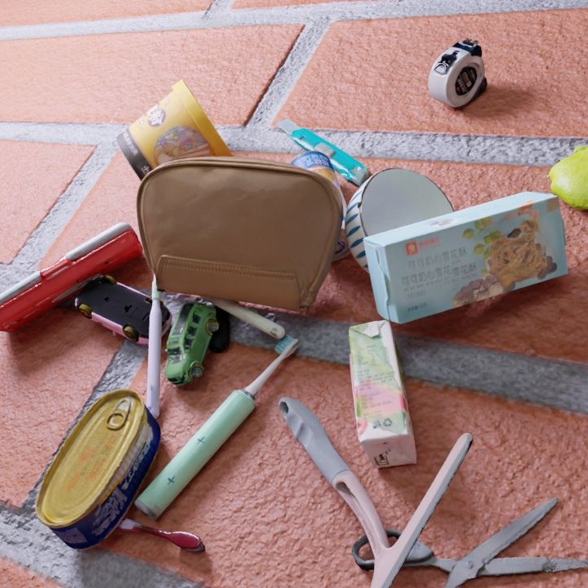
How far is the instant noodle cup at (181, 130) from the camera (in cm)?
96.5
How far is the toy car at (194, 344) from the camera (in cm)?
77.5
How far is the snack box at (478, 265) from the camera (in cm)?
67.7
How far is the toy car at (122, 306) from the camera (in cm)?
84.7
